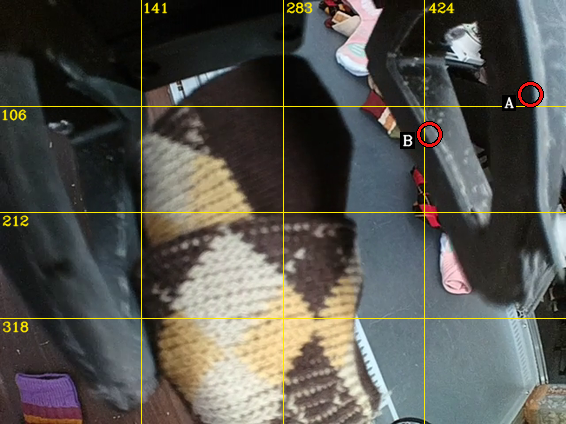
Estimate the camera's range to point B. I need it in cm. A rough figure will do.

6

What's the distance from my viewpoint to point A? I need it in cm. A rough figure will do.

3

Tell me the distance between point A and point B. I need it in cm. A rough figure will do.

3

